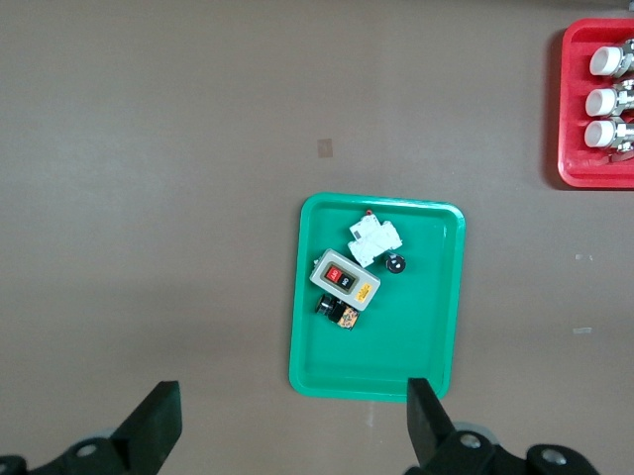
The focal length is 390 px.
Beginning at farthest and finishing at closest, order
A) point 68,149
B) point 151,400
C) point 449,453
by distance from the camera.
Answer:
point 68,149 → point 151,400 → point 449,453

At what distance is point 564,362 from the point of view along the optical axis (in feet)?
2.155

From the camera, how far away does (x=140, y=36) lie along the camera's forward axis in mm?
605

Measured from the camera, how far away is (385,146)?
62.6 centimetres

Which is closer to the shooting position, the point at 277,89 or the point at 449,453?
the point at 449,453

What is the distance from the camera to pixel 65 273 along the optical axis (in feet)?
2.062

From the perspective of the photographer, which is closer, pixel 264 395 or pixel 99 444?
pixel 99 444

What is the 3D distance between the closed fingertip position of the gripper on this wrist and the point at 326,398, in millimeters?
528

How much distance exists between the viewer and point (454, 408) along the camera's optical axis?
657 mm

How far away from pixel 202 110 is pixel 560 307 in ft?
2.237

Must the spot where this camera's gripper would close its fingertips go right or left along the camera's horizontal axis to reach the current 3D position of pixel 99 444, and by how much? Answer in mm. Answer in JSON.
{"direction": "left", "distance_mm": 51}

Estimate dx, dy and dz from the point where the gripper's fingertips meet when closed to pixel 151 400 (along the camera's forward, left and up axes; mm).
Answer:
(-33, 48, 7)

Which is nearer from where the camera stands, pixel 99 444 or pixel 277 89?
pixel 99 444

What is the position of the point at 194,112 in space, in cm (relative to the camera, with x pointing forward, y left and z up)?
(61.5, 20.2, 20.9)

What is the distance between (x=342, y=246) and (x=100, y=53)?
19.47 inches

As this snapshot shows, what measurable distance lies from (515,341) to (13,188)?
0.872 meters

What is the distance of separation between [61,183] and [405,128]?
566 millimetres

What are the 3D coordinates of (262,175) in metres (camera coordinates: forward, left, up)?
(0.624, 0.094, 0.108)

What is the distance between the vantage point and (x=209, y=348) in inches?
25.25

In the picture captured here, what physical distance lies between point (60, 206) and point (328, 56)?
0.498m

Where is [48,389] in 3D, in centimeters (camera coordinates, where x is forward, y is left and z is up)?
(64.1, 45.8, -24.9)

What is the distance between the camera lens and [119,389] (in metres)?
0.643

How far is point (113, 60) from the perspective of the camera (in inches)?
23.90

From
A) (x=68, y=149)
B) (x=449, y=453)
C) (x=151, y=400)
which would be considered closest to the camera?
(x=449, y=453)

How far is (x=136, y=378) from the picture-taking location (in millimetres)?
642

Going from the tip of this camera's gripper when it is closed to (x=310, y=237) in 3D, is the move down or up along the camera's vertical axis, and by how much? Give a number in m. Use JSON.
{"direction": "up", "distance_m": 0.070}

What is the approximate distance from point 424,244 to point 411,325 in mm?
136
